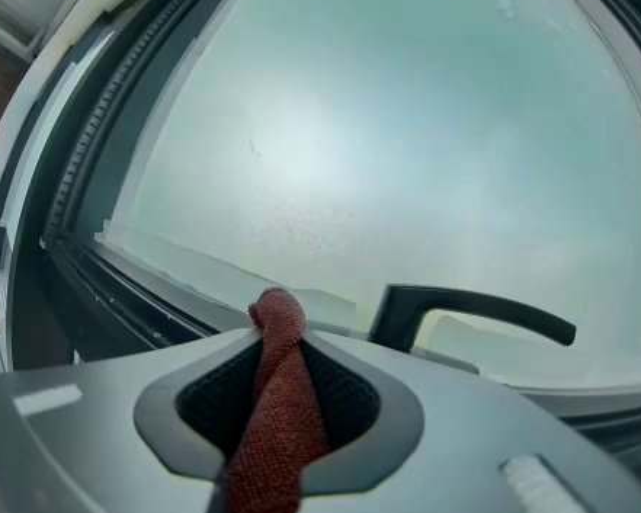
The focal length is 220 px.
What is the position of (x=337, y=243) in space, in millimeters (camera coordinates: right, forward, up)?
(14, 174, 10)

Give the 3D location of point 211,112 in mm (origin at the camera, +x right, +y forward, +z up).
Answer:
(-135, 219, 182)

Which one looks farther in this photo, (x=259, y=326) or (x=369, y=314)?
(x=369, y=314)

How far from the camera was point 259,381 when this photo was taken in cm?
9.4

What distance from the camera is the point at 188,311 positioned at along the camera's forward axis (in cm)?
14.2

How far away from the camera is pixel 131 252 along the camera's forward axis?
22.3cm

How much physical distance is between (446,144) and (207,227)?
237 millimetres

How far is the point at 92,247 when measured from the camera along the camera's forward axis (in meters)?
0.180

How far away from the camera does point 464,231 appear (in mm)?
157

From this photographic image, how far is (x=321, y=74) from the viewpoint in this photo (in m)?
0.193

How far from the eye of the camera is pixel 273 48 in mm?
212

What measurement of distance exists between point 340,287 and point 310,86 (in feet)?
0.680

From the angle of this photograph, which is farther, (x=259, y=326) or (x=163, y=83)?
(x=163, y=83)

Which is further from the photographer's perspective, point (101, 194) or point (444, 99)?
point (101, 194)

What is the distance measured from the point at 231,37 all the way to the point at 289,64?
0.168 meters

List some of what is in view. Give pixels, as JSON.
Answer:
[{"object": "cloth", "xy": [273, 426]}, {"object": "black window handle", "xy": [476, 310]}]

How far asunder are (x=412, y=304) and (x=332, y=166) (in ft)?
0.415

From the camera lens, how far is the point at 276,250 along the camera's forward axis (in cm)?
18.4
